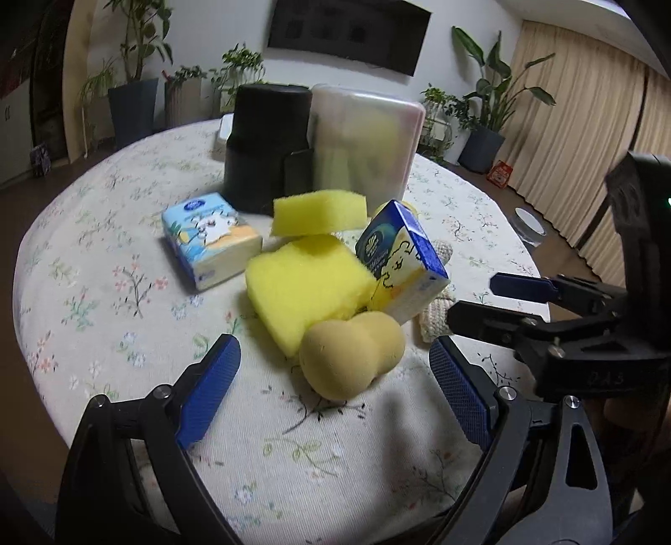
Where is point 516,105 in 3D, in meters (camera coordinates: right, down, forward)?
(2.106, -1.869, 1.962)

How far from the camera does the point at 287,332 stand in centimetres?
12.0

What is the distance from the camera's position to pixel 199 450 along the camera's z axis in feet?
0.277

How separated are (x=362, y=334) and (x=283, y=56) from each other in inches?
88.40

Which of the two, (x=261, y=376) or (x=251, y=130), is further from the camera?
(x=251, y=130)

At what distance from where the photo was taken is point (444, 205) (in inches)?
12.99

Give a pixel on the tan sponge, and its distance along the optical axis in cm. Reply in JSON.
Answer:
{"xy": [352, 354], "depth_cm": 10.1}

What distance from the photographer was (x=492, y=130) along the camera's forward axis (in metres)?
2.045

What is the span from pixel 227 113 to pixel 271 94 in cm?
172.5

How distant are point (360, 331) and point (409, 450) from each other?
0.069 metres

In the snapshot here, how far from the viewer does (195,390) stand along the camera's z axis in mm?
70

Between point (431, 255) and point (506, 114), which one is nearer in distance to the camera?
point (431, 255)

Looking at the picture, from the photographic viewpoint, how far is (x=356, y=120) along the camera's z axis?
0.193 metres

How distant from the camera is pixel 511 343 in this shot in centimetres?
9.5

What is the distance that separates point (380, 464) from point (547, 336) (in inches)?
3.78

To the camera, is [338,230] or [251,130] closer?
[338,230]

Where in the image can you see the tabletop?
[97,293]

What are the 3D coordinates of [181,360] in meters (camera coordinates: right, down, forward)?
(-0.081, 0.050, 0.115)

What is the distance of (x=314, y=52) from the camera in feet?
5.023
